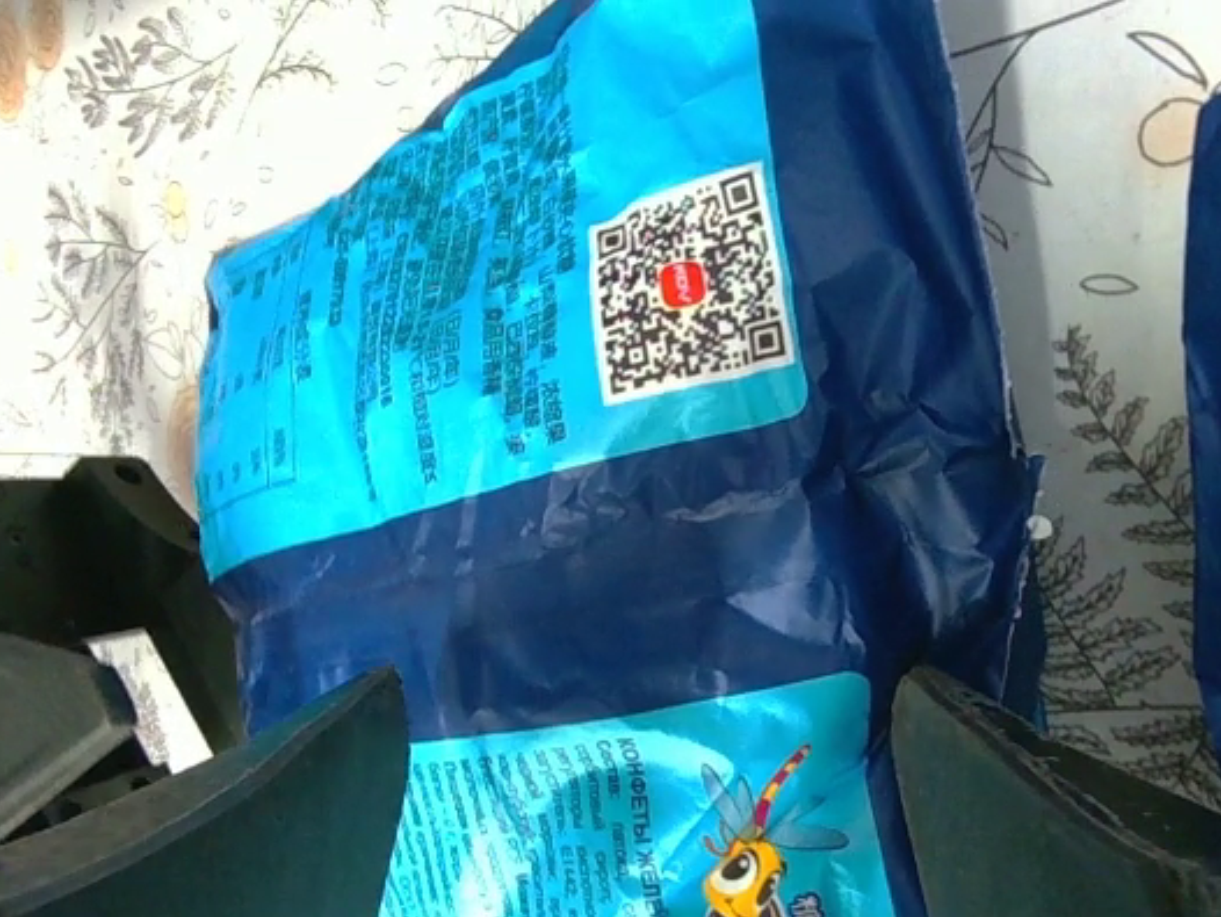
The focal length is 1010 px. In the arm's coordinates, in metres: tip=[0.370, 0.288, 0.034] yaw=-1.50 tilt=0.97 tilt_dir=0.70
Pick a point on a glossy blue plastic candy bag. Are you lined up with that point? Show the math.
Glossy blue plastic candy bag: pixel (637, 511)
Spot straight below the gripper: (649, 689)
Offset right in the image ≈ 0.003 m
Offset up in the image ≈ 0.028 m
Image right, in the arm's axes = (cos(yaw), sin(yaw)) = (cos(-1.50), sin(-1.50)) = (0.071, -0.997)
Image up, in the arm's axes = (-sin(yaw), cos(yaw)) = (0.997, 0.071)
Move = offset right * image right + offset up * image up = 0.003 * (0.071, -0.997) + 0.028 * (0.997, 0.071) = (0.028, -0.001) m
Goal = tip + move = (0.370, 0.288) + (0.028, -0.001) = (0.398, 0.287) m
Distance to move = sqrt(0.028^2 + (-0.001)^2) = 0.028 m
Lined up (within 0.02 m)? 0.028 >= 0.02, so no
